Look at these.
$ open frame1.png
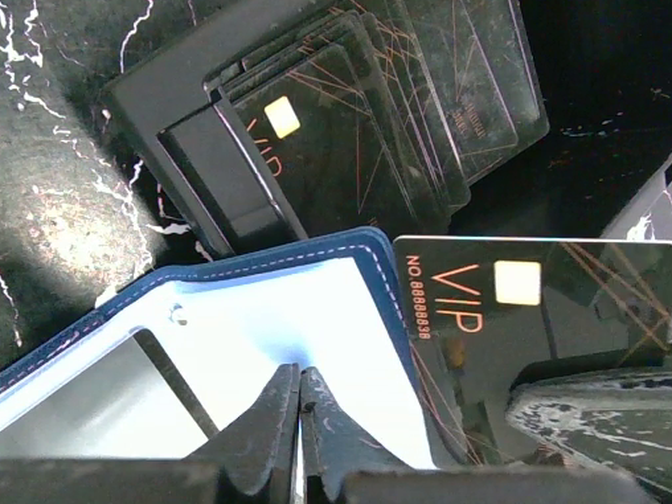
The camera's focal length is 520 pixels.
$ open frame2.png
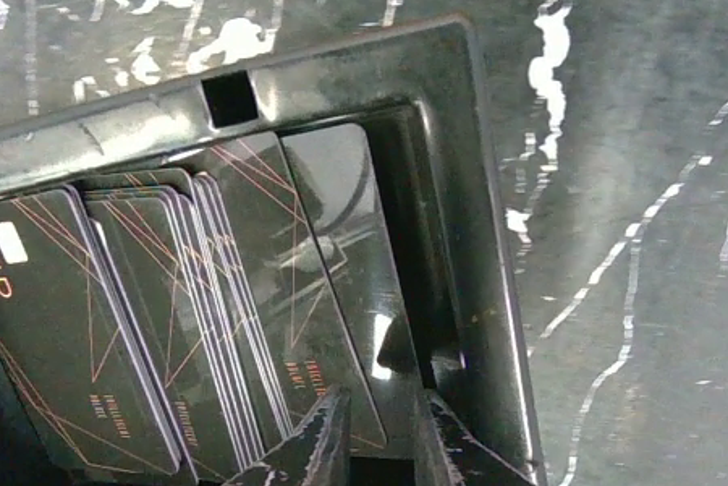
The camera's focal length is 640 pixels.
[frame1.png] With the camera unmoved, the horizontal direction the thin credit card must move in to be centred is left.
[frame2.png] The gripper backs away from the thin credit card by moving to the right.
